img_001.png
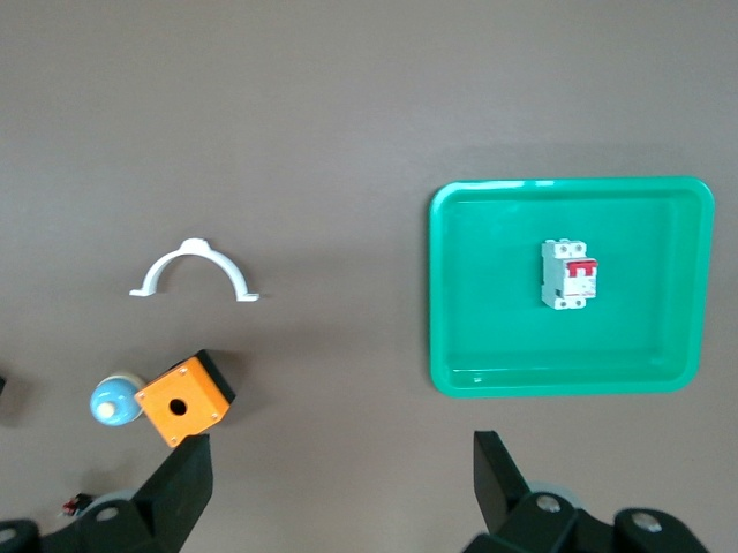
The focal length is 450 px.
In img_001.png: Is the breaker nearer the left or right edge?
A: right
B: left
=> A
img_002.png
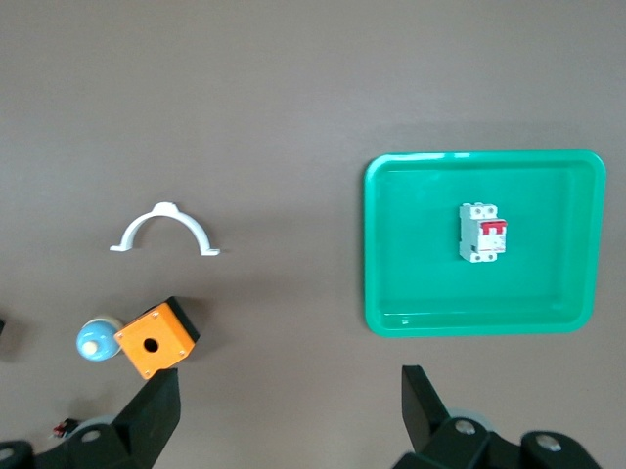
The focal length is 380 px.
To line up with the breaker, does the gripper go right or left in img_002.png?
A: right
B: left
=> A
